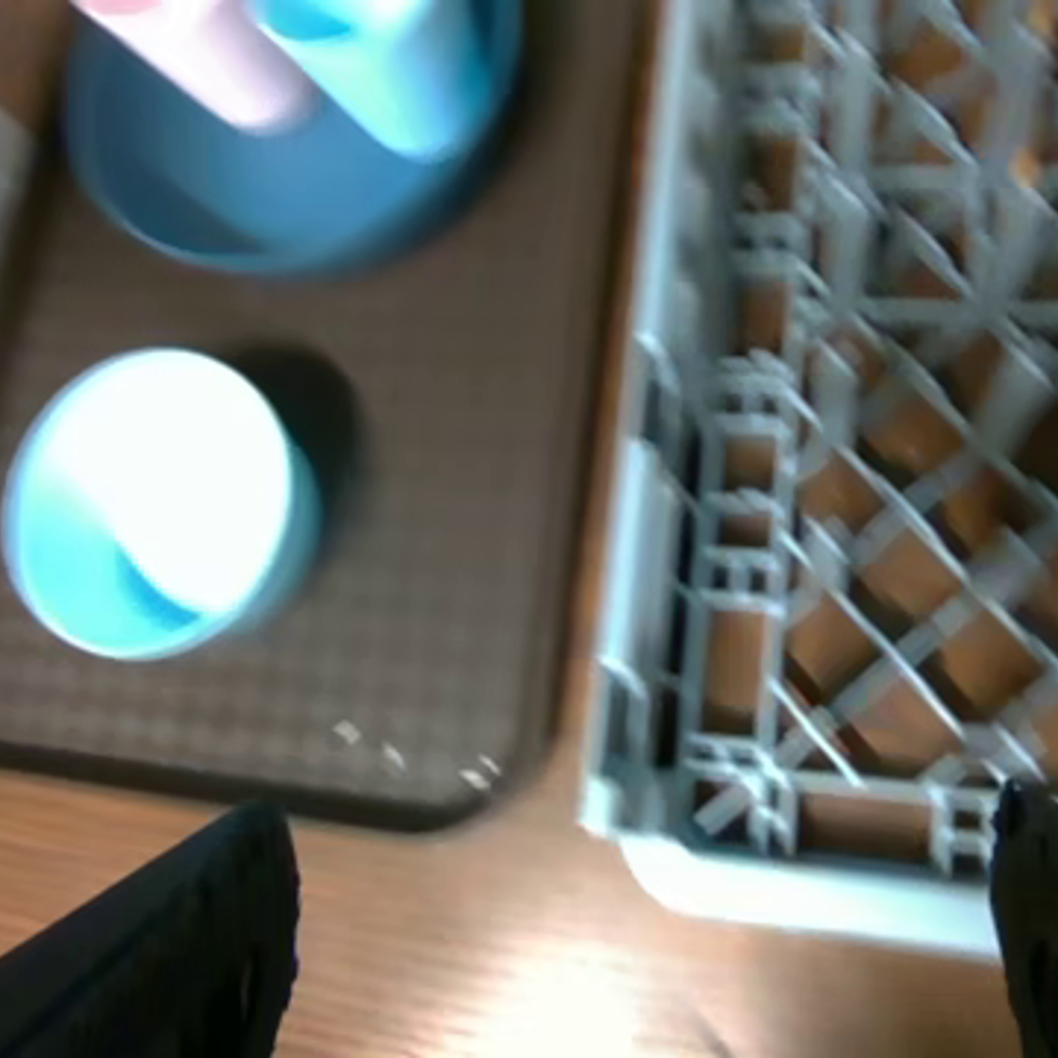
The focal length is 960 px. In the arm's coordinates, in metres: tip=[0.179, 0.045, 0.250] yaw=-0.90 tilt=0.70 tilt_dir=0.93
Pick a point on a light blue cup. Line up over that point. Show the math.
Light blue cup: at (157, 527)
Where the gripper would land: (773, 795)
Gap right in the image ~ -0.258 m
Gap up in the image ~ 0.106 m
Image right, in the arm's axes = (cos(yaw), sin(yaw)) = (cos(-0.90), sin(-0.90)) = (0.622, -0.783)
Image up, in the arm's axes = (-sin(yaw), cos(yaw)) = (0.783, 0.622)
Move = gap right * image right + gap up * image up = -0.258 * (0.622, -0.783) + 0.106 * (0.783, 0.622) = (-0.077, 0.268) m
Goal = tip + move = (0.179, 0.045) + (-0.077, 0.268) = (0.102, 0.313) m
Distance to move = sqrt((-0.077)**2 + 0.268**2) = 0.279 m
Lined up to begin with (within 0.02 m)? 0.279 >= 0.02, so no
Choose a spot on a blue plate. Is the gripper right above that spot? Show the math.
Blue plate: at (289, 204)
Where the gripper would land: (773, 795)
Gap right in the image ~ -0.210 m
Gap up in the image ~ 0.256 m
Image right, in the arm's axes = (cos(yaw), sin(yaw)) = (cos(-0.90), sin(-0.90)) = (0.622, -0.783)
Image up, in the arm's axes = (-sin(yaw), cos(yaw)) = (0.783, 0.622)
Move = gap right * image right + gap up * image up = -0.210 * (0.622, -0.783) + 0.256 * (0.783, 0.622) = (0.070, 0.324) m
Goal = tip + move = (0.179, 0.045) + (0.070, 0.324) = (0.249, 0.369) m
Distance to move = sqrt(0.070**2 + 0.324**2) = 0.331 m
Lined up (within 0.02 m)? 0.331 >= 0.02, so no
